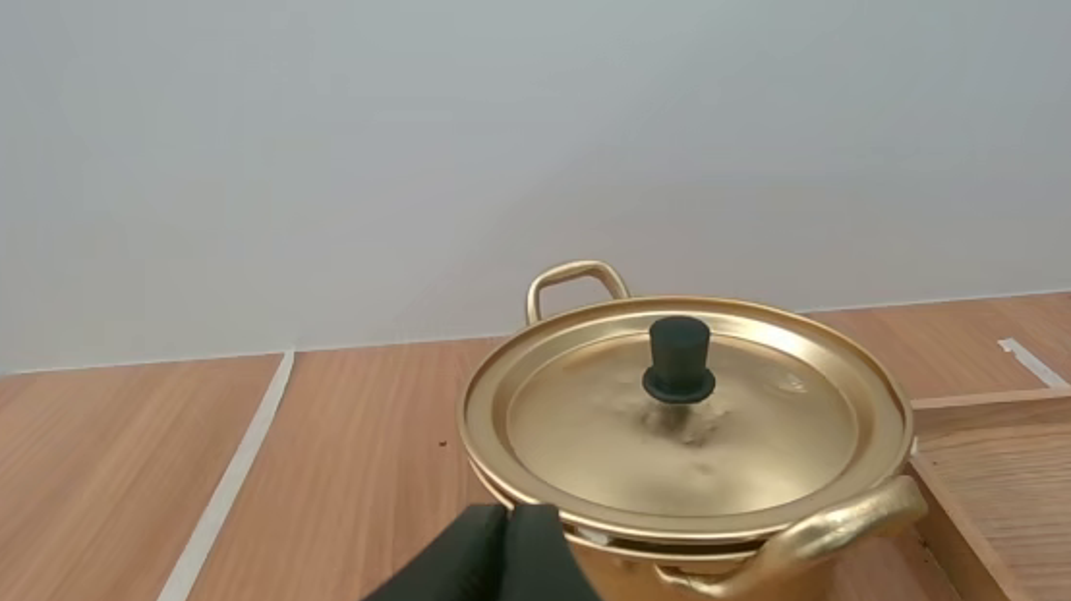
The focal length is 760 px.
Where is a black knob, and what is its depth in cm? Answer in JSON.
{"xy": [679, 358], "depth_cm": 27.8}
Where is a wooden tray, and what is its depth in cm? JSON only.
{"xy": [1042, 507], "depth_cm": 31.9}
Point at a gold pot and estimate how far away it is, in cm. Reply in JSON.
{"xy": [704, 470], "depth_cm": 25.0}
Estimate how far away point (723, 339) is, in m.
0.34
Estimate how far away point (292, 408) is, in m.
0.43
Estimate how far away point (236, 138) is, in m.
0.42
